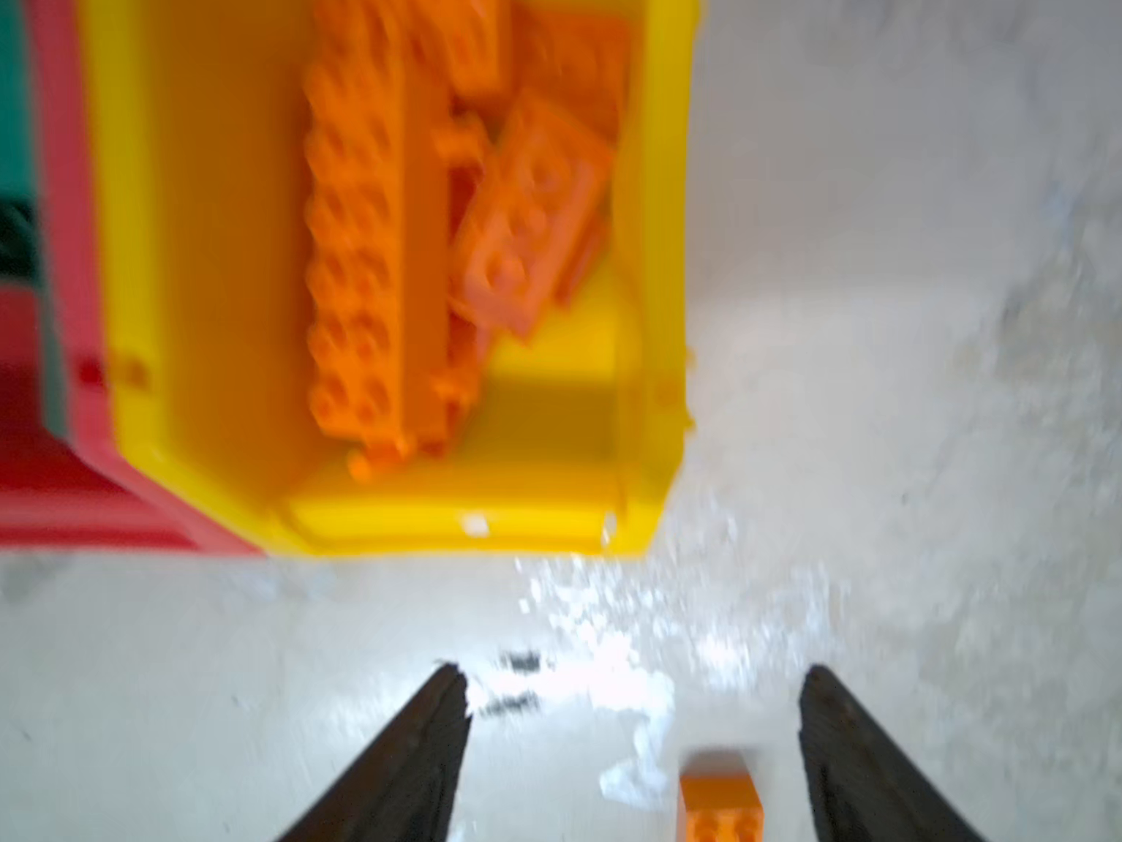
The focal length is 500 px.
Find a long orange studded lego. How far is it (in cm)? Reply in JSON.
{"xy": [540, 192], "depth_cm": 15.2}
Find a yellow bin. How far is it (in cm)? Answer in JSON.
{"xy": [184, 296], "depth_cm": 10.7}
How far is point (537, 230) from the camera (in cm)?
15.5
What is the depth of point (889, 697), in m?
0.218
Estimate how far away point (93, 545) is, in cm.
15.0
